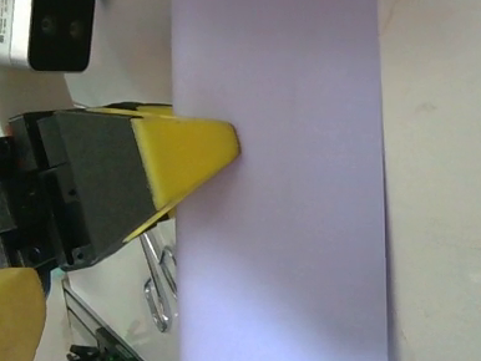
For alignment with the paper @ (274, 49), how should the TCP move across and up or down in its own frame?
Left by 0.2 centimeters, up by 1.0 centimeters

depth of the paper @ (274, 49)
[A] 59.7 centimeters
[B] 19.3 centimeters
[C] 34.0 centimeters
[B] 19.3 centimeters

